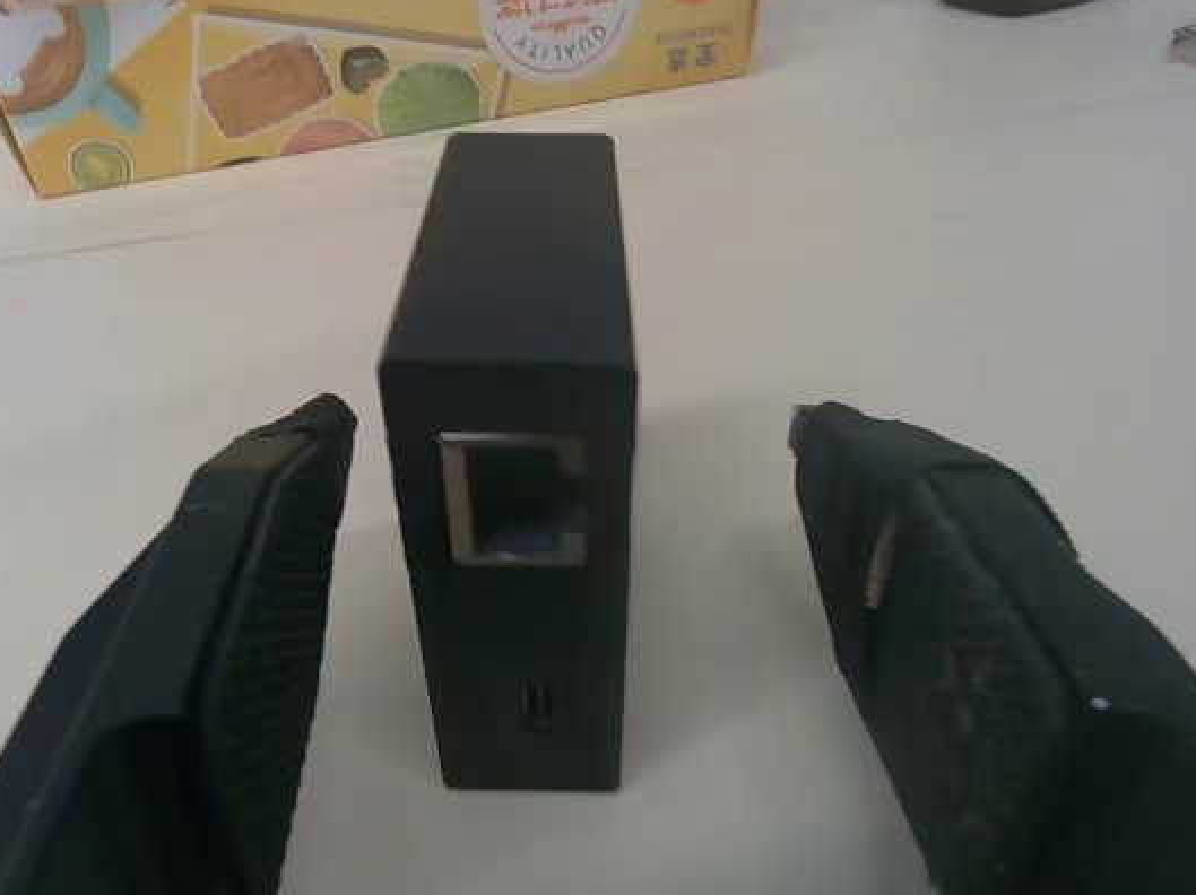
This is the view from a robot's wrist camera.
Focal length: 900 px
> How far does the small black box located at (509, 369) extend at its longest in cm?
My estimate is 8.1 centimetres.
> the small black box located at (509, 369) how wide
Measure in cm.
Looks like 2.1 centimetres.
